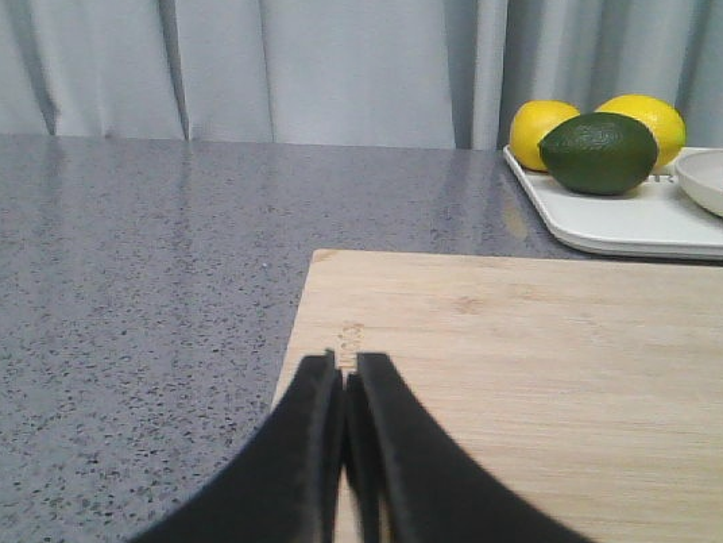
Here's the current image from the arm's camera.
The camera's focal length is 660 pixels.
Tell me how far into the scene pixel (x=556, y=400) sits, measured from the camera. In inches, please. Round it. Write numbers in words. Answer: Ten inches.
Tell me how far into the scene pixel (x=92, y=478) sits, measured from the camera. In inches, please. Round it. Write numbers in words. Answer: Nine inches.
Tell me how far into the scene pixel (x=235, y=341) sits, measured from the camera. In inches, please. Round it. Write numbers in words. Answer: Twelve inches.
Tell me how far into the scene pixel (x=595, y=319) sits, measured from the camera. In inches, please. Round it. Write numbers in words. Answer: Twelve inches.
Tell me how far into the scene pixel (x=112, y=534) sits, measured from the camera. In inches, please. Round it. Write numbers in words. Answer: Eight inches.
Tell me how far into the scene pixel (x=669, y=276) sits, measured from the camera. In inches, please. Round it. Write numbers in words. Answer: Fourteen inches.
